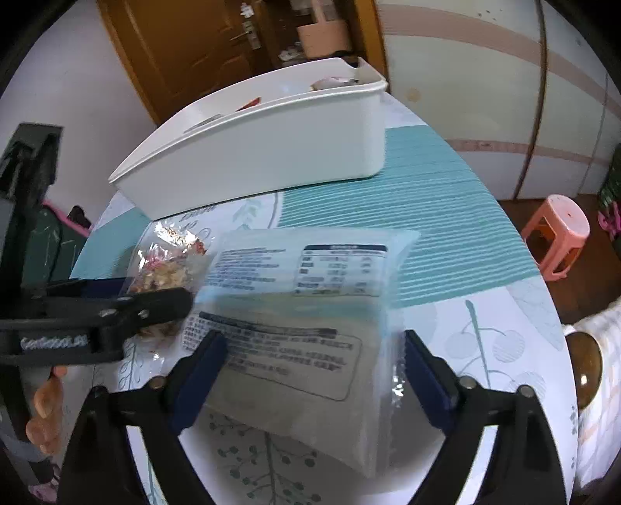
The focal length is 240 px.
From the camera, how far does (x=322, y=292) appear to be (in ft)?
0.34

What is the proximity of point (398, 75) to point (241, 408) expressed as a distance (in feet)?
2.82

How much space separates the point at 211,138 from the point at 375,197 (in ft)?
0.47

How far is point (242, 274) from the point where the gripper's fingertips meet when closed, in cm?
5.3

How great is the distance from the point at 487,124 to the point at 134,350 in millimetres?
1160

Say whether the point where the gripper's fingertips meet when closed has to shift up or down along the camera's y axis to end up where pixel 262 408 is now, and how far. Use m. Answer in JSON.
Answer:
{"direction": "down", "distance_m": 0.024}

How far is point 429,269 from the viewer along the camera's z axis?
13.7 cm

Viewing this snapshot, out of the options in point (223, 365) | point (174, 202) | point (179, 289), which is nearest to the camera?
point (223, 365)

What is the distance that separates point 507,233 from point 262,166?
208mm

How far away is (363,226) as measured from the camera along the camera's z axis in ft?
0.56

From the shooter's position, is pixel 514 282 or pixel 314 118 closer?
pixel 514 282

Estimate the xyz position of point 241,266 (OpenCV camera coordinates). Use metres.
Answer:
(-0.042, -0.001, 0.140)

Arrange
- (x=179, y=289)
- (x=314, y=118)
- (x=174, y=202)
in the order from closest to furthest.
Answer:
1. (x=179, y=289)
2. (x=314, y=118)
3. (x=174, y=202)

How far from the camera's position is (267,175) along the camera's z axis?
19.7 centimetres

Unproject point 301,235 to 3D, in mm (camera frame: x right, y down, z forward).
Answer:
(-6, -19, 140)

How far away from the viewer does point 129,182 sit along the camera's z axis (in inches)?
7.63

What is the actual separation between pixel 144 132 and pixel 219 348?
1.61 m

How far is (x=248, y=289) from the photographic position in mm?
127

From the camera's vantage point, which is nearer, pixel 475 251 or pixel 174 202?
pixel 475 251

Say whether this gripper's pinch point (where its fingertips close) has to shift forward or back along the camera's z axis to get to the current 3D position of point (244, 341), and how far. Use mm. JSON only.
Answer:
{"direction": "back", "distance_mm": 23}

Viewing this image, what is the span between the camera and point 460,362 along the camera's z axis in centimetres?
10.2

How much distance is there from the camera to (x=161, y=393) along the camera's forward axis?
61 millimetres

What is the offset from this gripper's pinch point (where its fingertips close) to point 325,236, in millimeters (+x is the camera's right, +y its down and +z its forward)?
(7, -53, 0)

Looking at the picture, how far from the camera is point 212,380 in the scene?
89 mm

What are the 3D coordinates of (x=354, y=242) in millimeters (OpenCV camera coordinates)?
(22, -12, 116)

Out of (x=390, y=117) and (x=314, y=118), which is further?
(x=390, y=117)

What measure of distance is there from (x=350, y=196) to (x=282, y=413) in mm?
165
